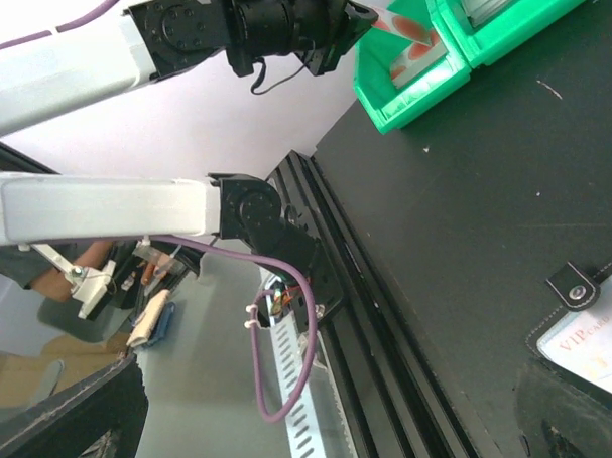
the green bin at pixel (390, 106) along-axis distance ahead of gripper (meters) ... 0.414
the green bin at pixel (390, 106) lateral position vs fingertips (meters) ... 0.074 right
wrist frame vert delta from the gripper axis to the green bin at pixel (390, 106) (meters) ... 0.014 up
